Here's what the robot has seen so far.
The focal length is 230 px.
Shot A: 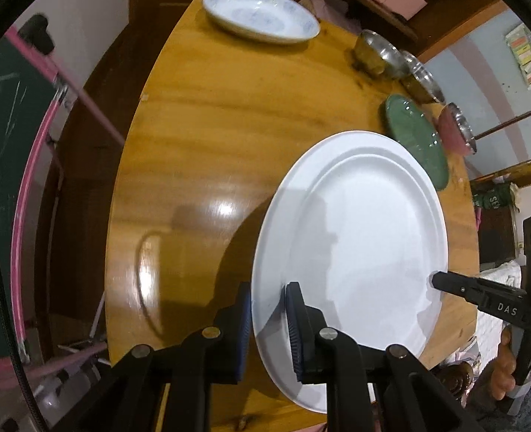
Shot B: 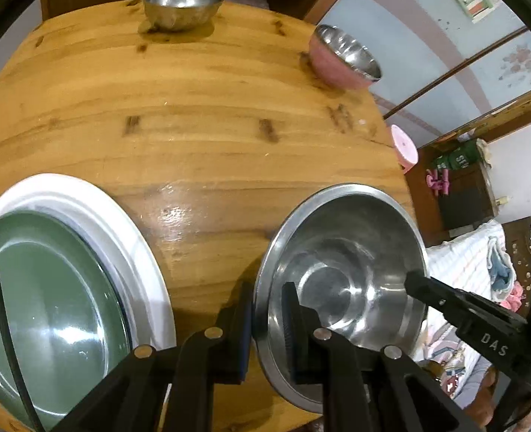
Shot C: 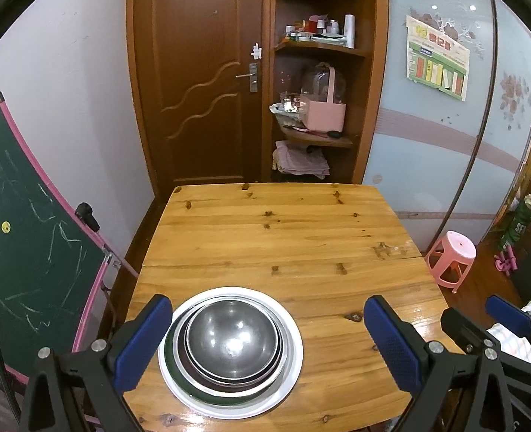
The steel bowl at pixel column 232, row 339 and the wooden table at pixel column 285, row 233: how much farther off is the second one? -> 0.278 metres
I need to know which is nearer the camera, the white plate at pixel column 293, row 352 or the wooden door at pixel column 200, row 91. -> The white plate
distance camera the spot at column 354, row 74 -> 0.785 metres
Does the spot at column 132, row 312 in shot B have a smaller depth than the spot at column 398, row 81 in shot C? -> Yes
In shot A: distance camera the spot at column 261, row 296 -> 0.116 metres
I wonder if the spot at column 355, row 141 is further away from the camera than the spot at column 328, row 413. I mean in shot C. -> Yes
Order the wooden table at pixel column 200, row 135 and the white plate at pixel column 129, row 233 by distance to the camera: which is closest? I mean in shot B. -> The white plate
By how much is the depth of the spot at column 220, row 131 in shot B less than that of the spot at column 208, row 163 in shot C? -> 1.379 metres
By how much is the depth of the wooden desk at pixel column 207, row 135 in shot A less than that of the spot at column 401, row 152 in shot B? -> 0.811 metres
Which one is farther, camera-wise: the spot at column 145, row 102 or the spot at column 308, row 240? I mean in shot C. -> The spot at column 145, row 102
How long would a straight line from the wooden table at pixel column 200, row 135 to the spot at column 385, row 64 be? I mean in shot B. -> 0.980 metres
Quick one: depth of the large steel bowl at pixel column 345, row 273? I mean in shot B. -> 0.174 metres
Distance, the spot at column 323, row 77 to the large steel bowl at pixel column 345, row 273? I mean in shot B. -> 0.280 metres
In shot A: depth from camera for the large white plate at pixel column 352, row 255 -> 0.156 metres
